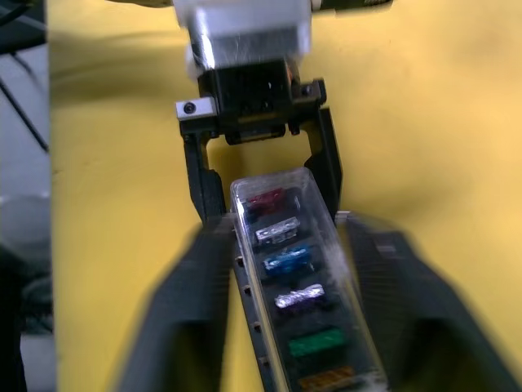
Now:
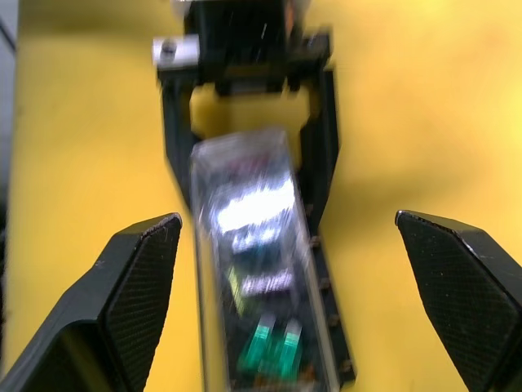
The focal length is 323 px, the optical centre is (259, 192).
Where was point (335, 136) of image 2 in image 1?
[337, 164]
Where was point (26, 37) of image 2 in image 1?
[58, 106]
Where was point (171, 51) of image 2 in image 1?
[192, 111]
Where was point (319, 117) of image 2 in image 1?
[322, 152]
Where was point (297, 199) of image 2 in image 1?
moved
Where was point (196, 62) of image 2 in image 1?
[213, 118]
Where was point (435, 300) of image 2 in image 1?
on the gripper
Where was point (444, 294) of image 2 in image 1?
on the gripper
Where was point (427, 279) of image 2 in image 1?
on the gripper
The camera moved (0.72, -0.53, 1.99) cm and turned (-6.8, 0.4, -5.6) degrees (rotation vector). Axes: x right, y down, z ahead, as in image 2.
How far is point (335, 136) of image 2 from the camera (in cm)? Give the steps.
Match in image 1: (337, 164)
Lens distortion: small
Without the rotation = (337, 164) rotated by (6.8, -0.4, 5.6) degrees = (340, 133)
Parallax in x = 340 - 335 = 5 px, too small to triangulate
Estimated depth ~ 15.2 cm
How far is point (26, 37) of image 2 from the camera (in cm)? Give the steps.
Match in image 1: (58, 106)
Lens distortion: small
Without the rotation = (58, 106) rotated by (6.8, -0.4, 5.6) degrees = (58, 42)
Parallax in x = 58 - 26 = 32 px
Pixels from centre = 58 - 259 = -201 px
Depth = (focal length * move right - pixels from centre * move ahead) / parallax = (323 * 0.72 - (-201) * 1.99) / 32 = (232.56 - (-399.99)) / 32 = 632.55 / 32 = 19.8 cm
